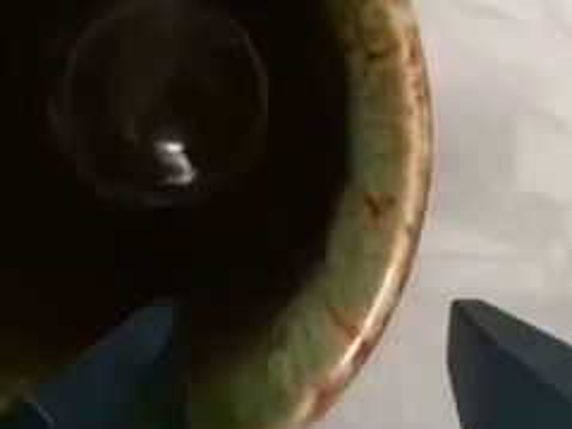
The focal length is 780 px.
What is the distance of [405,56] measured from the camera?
3.38 inches

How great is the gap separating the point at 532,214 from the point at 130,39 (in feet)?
0.371

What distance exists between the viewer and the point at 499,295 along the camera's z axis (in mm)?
213

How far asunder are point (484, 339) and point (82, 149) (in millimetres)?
119

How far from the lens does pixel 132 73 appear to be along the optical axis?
18.4 centimetres

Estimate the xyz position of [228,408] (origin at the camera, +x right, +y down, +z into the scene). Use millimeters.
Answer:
(-7, 25, 100)

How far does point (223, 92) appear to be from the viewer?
0.603ft

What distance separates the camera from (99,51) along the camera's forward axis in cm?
18.2

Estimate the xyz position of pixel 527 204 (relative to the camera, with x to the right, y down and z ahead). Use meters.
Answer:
(0.064, -0.003, 0.208)

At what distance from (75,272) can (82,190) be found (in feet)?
0.103

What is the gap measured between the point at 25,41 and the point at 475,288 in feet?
0.427

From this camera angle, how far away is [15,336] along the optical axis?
0.127 metres

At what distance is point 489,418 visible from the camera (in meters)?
0.097

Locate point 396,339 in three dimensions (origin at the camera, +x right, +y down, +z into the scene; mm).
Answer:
(30, 34, 215)

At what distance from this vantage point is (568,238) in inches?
8.25

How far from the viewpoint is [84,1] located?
171 millimetres
